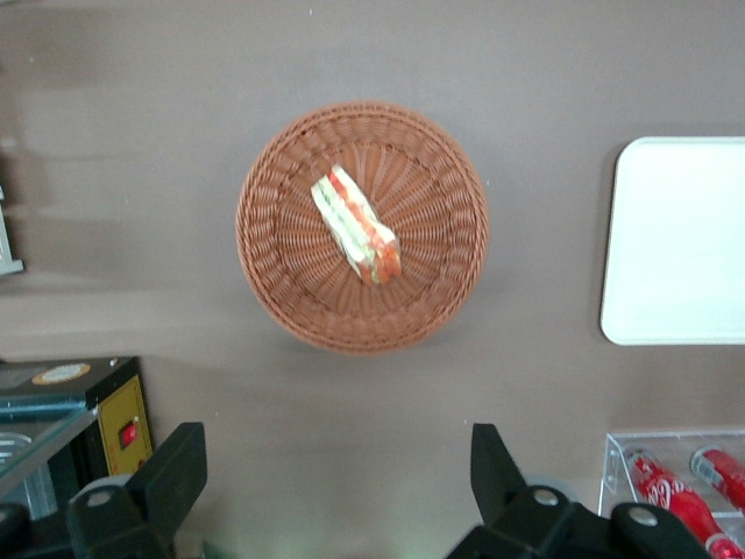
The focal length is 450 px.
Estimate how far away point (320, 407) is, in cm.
63.2
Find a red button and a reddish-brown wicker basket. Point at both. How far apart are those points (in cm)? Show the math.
Red button: pixel (126, 433), depth ≈ 56.5 cm
Reddish-brown wicker basket: pixel (269, 280), depth ≈ 55.3 cm
Offset in the image plane ≈ 26.7 cm
Depth offset = 56.5 - 55.3 = 1.2 cm
Straight-line distance = sqrt(offset in the image plane^2 + depth offset^2) = sqrt(26.7^2 + 1.2^2) = 26.7 cm
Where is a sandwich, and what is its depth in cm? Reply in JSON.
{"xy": [355, 225], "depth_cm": 47.0}
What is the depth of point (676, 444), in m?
0.639
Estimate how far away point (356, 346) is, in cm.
55.2
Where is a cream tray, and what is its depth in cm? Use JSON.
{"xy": [681, 240], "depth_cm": 58.0}
